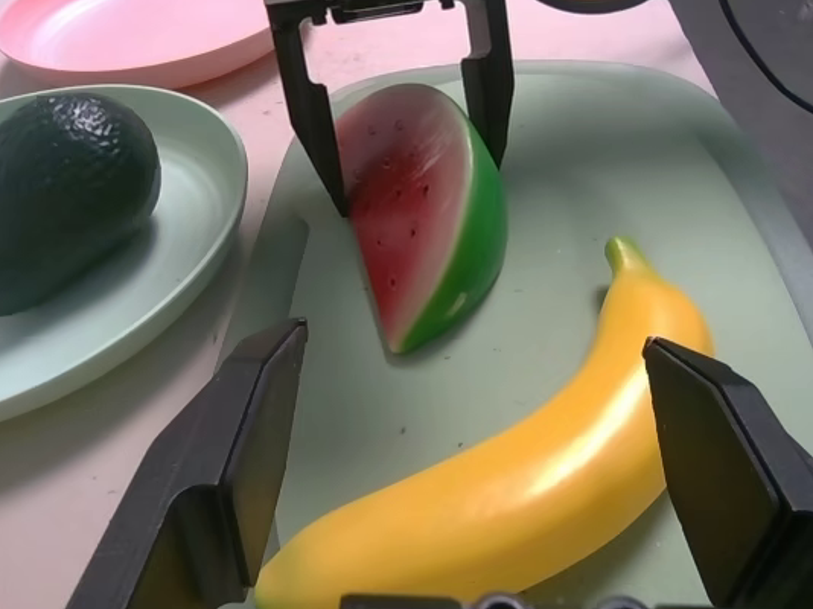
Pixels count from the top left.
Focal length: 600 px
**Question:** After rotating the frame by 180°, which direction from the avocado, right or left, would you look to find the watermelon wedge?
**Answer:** left

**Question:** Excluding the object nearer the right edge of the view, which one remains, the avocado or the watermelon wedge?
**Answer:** the avocado

